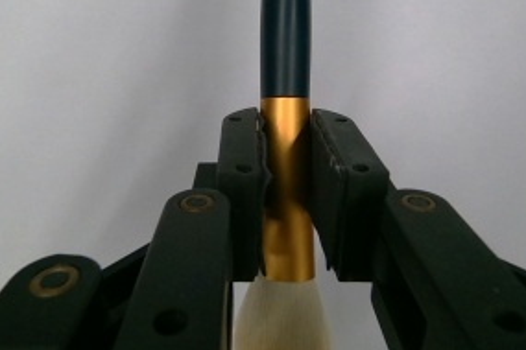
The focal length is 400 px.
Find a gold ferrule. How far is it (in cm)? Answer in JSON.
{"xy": [288, 260], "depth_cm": 9.0}
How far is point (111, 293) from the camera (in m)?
0.065
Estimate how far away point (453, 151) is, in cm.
16.2
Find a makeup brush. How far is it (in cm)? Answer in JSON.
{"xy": [281, 334], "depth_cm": 8.6}
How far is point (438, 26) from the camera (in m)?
0.162
